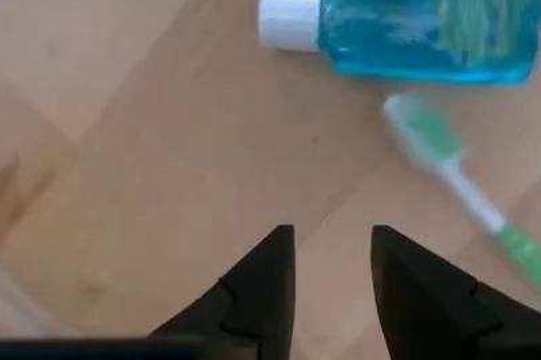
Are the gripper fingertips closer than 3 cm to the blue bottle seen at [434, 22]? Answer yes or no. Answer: No.
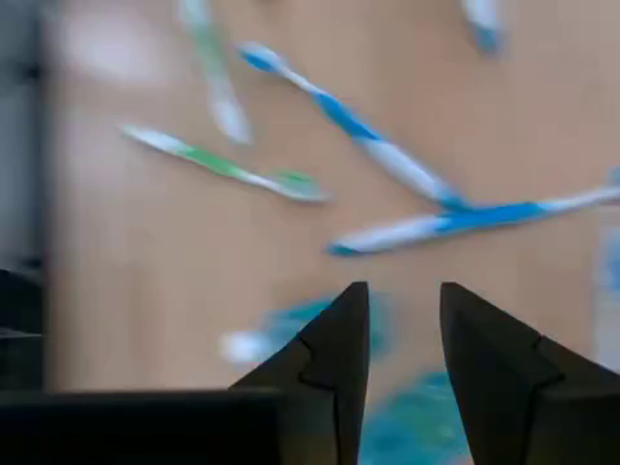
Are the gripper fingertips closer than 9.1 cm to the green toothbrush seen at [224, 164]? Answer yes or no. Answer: No.
